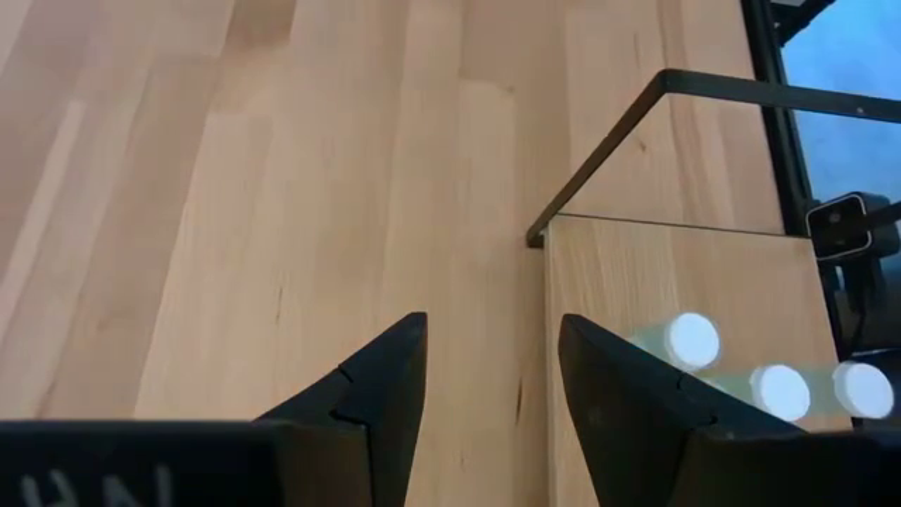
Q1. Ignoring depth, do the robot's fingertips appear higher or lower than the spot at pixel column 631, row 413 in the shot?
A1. higher

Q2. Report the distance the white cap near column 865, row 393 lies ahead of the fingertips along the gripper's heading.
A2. roughly 10 cm

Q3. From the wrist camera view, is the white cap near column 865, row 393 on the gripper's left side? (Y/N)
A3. N

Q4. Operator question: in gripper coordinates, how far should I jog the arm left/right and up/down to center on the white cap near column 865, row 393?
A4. right: 20 cm; down: 9 cm

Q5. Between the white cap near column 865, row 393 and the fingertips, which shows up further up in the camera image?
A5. the fingertips

